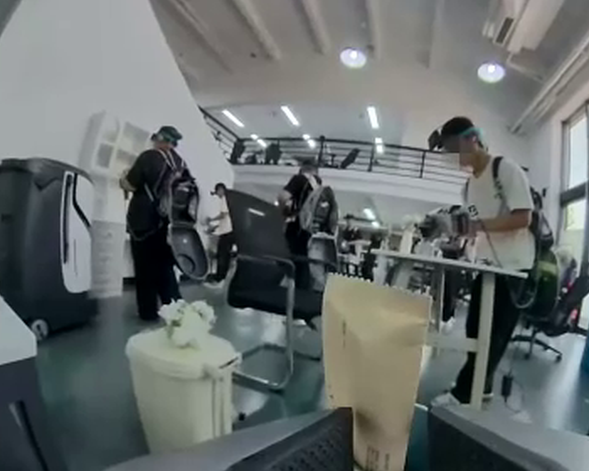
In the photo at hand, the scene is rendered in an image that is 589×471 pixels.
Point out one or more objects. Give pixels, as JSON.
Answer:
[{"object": "pack", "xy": [382, 359]}]

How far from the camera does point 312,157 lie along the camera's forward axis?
6.46 meters

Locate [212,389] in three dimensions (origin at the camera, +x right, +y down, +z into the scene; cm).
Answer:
(-22.3, 36.4, 58.0)

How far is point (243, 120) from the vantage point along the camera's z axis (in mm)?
7383

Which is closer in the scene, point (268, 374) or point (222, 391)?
point (222, 391)

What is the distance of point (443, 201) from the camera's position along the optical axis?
15.568 feet

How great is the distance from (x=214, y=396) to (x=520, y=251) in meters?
1.34

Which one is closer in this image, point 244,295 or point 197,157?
point 244,295

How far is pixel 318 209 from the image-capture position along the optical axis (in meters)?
2.28

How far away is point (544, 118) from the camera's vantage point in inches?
138.91

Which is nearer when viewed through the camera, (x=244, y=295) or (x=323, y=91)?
(x=244, y=295)

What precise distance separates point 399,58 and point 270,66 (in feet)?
10.43

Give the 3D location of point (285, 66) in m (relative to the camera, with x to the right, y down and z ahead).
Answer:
(-0.456, -4.255, 6.279)

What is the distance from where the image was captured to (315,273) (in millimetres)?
2105

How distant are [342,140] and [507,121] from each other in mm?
3991

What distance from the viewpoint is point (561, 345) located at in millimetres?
1652

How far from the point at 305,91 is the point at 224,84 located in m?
2.34

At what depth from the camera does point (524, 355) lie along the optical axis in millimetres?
1495
